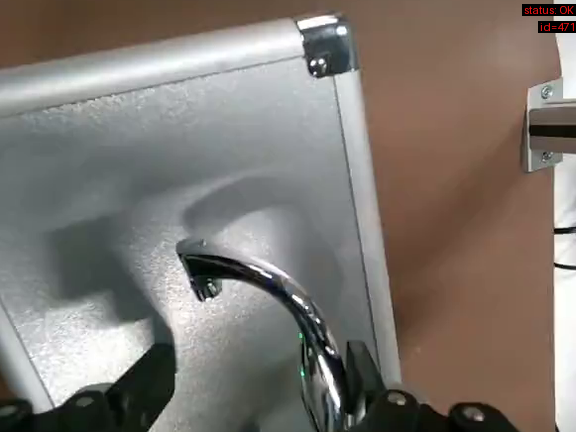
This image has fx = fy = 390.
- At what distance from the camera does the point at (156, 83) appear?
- 4.9 in.
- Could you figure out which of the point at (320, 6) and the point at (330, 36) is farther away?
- The point at (320, 6).
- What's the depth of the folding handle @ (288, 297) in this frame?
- 5.4 in.
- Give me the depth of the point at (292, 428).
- 6.8 in.
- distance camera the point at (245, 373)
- 6.3 in.
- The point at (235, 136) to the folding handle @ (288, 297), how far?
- 2.3 in.
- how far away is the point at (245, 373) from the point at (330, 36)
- 5.3 in.
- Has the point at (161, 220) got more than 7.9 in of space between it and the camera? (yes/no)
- No.
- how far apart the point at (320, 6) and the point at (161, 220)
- 8.9 in.
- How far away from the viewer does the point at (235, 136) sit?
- 5.3 in.
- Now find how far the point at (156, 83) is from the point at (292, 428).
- 6.1 in.
